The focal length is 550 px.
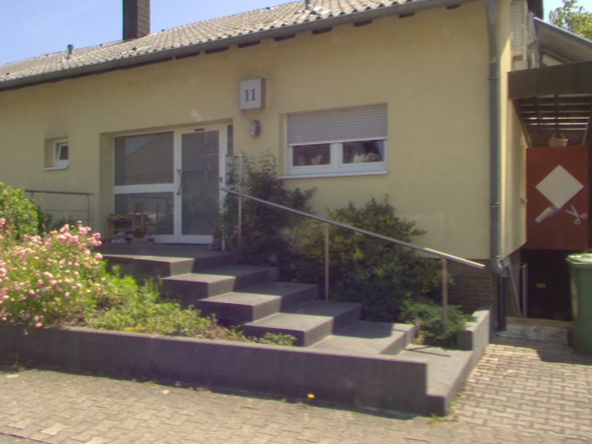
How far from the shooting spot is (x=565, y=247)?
12.7 meters

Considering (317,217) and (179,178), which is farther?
(179,178)

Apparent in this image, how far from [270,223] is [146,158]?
3.26m

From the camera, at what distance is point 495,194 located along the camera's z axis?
7033 mm

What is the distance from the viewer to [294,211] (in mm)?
7123

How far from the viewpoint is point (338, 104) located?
26.4 ft

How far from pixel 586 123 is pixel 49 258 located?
33.1 feet

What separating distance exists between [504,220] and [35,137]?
8.93 metres

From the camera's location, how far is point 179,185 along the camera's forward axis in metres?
9.74

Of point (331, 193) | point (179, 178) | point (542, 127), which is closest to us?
point (331, 193)

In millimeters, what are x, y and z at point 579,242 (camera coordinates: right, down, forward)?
(6249, 429, 12632)

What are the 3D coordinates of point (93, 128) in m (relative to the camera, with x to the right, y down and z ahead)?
(-3.87, -1.71, 10.12)

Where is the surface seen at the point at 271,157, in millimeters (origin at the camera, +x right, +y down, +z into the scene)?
(-396, -964, 8433)

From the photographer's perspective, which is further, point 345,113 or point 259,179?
point 345,113

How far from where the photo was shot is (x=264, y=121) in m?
8.57

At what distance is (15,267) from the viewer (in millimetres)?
5775

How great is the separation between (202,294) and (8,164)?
7676 millimetres

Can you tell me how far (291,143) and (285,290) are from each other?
286 centimetres

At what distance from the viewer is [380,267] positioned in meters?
6.98

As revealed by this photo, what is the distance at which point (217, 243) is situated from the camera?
8781 mm

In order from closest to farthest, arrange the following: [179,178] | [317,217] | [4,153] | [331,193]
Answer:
[317,217]
[331,193]
[179,178]
[4,153]

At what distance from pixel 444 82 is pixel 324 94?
173cm

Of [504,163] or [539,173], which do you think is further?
[539,173]
